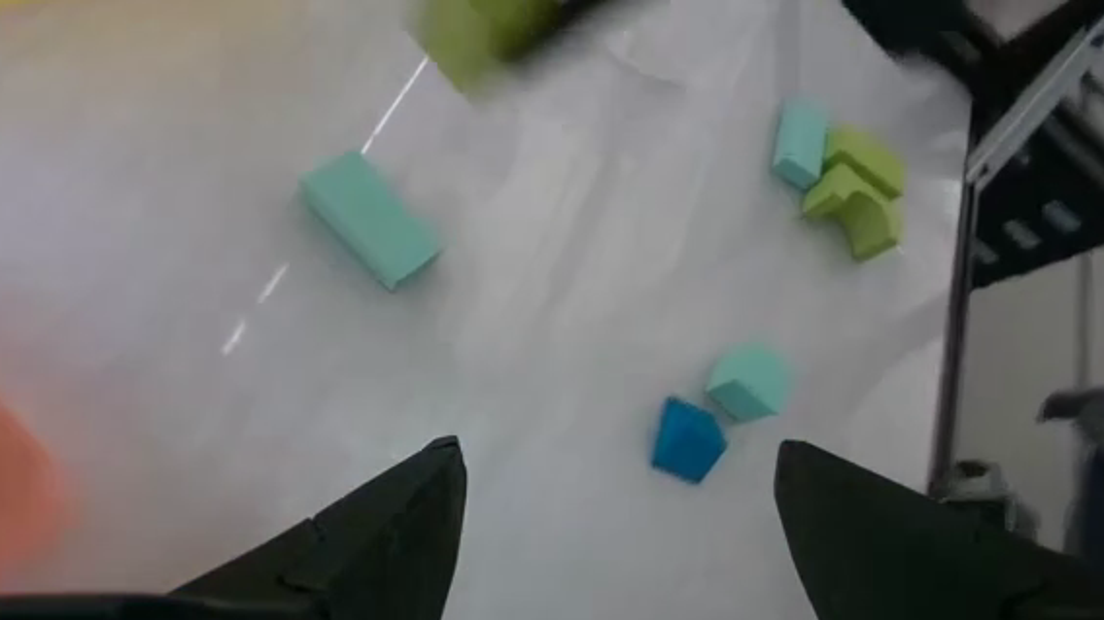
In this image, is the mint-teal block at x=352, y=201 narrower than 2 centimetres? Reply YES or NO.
NO

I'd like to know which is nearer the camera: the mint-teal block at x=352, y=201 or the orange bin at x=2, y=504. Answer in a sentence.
The orange bin sits closer.

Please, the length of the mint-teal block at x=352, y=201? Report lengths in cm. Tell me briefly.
around 5.9 centimetres

